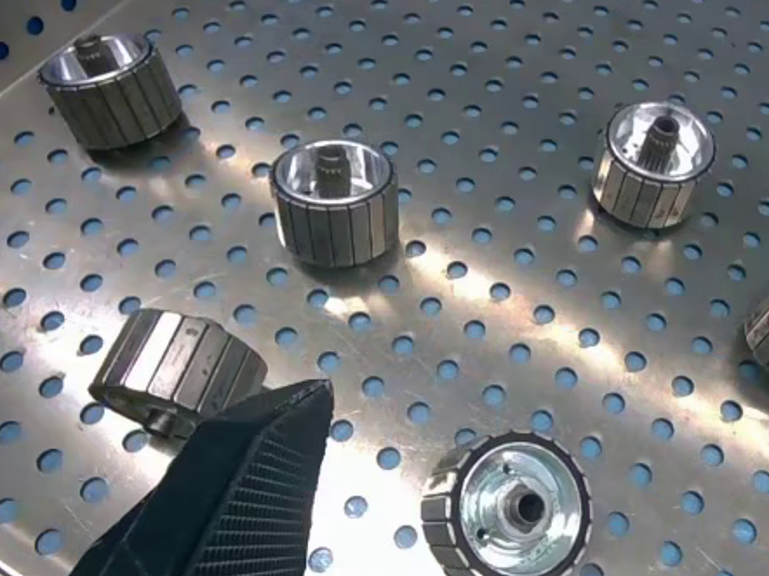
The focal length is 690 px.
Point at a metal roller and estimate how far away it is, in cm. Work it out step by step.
Pixel: (110, 87)
Edge pixels: (64, 117), (162, 61)
Size in the image = √((162 − 64)² + (117 − 61)²) = 113 px
Physical size ≈ 3.7 cm
Depth = focal length × physical size ÷ size in the image = 690 × 3.7 ÷ 113 = 22.6 cm
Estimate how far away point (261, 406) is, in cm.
8.6
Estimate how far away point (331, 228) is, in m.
0.202
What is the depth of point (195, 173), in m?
0.237
